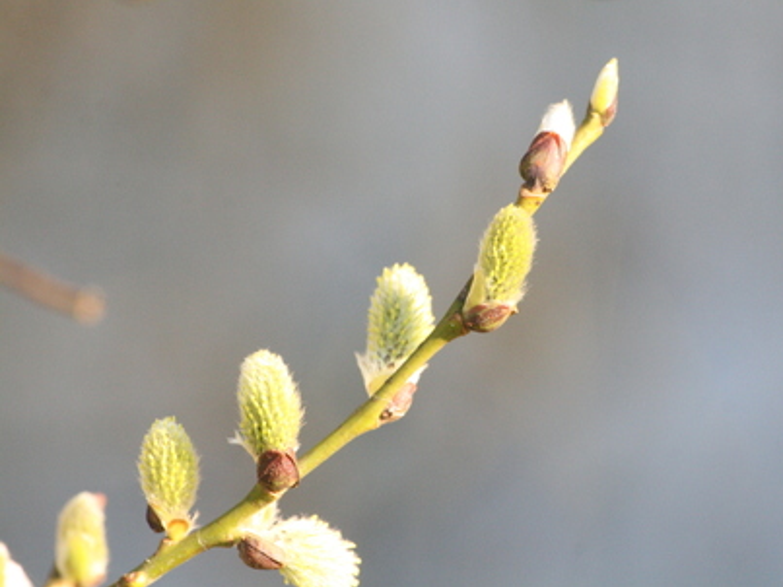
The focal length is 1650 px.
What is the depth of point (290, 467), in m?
0.196
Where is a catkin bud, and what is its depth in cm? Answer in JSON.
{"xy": [395, 333], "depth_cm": 21.4}
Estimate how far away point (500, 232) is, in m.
0.198
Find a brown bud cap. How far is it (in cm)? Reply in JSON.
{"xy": [544, 162], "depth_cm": 20.5}
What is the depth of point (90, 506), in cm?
16.7
